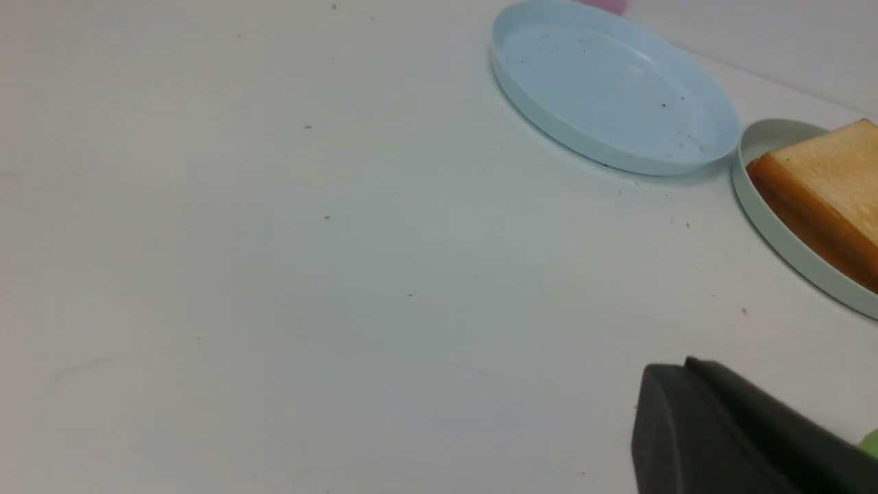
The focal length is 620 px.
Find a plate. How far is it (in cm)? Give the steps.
Location: (605, 86)
Endpoints: (493, 31), (733, 151)
Span in pixels = sqrt((733 - 493)^2 + (151 - 31)^2) = 268 px
Physical span ≈ 18.2 cm
Depth = focal length * physical span / span in pixels = 620 * 18.2 / 268 = 42.1 cm
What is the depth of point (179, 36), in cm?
34.3
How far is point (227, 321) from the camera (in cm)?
23.5
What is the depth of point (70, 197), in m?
0.250
